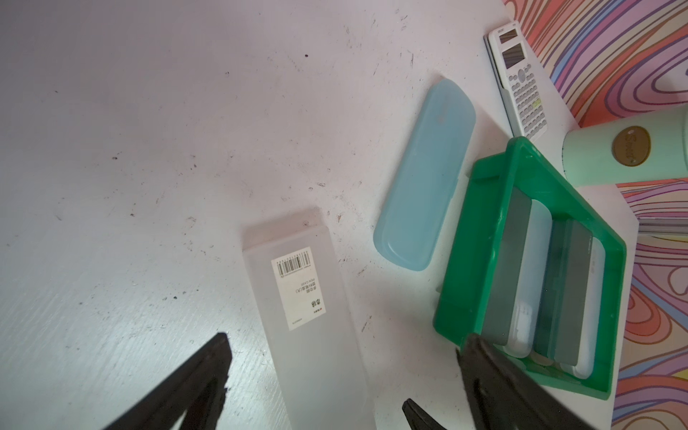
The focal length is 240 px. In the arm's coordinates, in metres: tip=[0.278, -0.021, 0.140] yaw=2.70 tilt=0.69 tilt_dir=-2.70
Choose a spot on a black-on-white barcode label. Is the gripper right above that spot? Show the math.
Black-on-white barcode label: at (295, 271)
Going straight down, the gripper lands at: (275, 280)
Gap right in the image ≈ 0.017 m
Gap up in the image ≈ 0.006 m
Image right, in the arm's axes = (cos(yaw), sin(yaw)) = (cos(2.70), sin(2.70)) = (-0.904, 0.427)
Image up, in the arm's axes = (-sin(yaw), cos(yaw)) = (-0.427, -0.904)
Move = gap right × image right + gap up × image up = 0.017 × (-0.904, 0.427) + 0.006 × (-0.427, -0.904) = (-0.018, 0.002) m
New position = tip + move = (0.278, -0.021) + (-0.018, 0.002) = (0.260, -0.019) m
Distance to move = √((-0.018)² + 0.002²) = 0.018 m
Lined up (within 0.02 m)? 0.018 < 0.02, so yes
